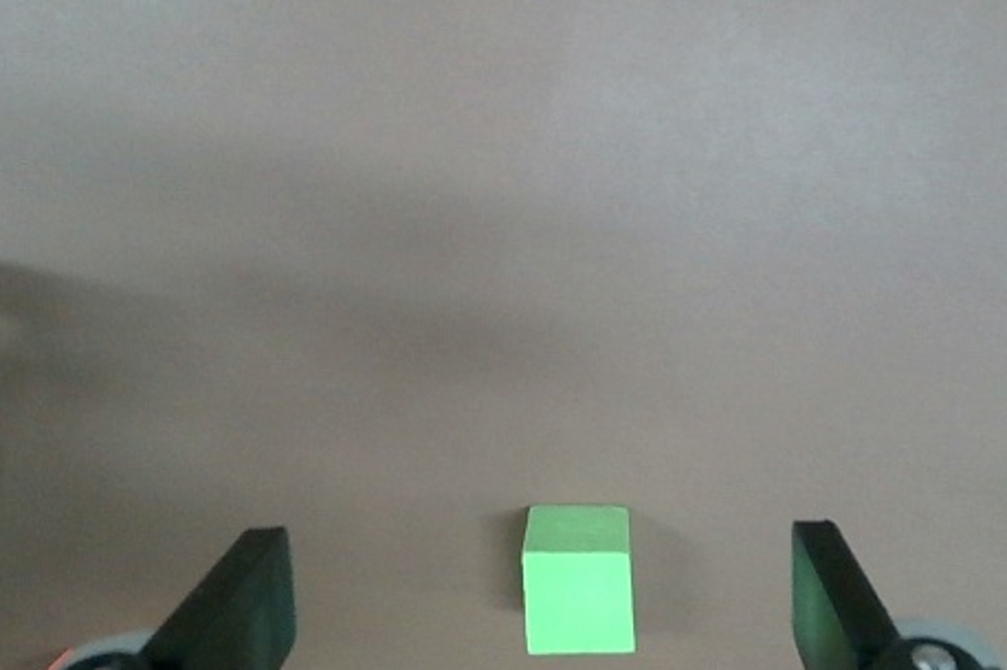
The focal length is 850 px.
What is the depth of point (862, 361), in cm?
50.8
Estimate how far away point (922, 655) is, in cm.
10.4
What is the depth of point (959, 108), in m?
0.49
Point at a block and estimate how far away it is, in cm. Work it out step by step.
Pixel: (579, 578)
Endpoints: (578, 506), (578, 653)
Size in pixels = 653 - 506 = 147 px
Physical size ≈ 8.1 cm
Distance from the camera = focal length * physical size / size in pixels = 850 * 8.1 / 147 = 46.8 cm
